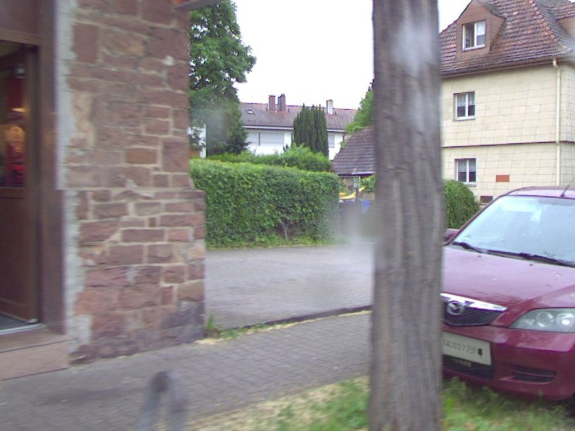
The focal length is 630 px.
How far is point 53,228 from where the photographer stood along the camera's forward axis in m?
4.78

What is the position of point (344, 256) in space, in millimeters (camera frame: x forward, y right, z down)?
(13894, 1255, 869)

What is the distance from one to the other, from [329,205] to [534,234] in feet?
39.8

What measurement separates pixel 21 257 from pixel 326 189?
13.5 m

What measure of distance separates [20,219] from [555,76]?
73.1 feet

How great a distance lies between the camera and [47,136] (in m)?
4.80

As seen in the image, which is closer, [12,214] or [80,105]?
[80,105]

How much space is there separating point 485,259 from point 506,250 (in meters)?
0.19

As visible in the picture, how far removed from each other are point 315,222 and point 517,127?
10.9 metres

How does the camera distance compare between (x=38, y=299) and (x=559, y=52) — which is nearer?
(x=38, y=299)

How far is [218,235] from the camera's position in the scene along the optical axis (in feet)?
50.5

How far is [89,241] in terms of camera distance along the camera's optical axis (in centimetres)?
476

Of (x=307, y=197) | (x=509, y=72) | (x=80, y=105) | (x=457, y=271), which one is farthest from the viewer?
(x=509, y=72)

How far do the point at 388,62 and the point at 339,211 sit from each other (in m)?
16.0

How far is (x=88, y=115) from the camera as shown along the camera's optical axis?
483 cm

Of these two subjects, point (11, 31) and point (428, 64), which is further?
point (11, 31)

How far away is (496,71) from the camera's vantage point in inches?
975

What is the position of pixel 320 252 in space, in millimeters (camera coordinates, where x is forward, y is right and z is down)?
(14644, 770, 835)

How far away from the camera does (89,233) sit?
475 cm

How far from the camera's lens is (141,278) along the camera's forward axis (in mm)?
5091

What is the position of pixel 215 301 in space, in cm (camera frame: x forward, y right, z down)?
(753, -87, 100)

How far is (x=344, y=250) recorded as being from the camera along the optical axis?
15386 mm

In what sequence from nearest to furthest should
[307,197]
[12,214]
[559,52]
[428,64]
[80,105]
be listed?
[428,64] → [80,105] → [12,214] → [307,197] → [559,52]
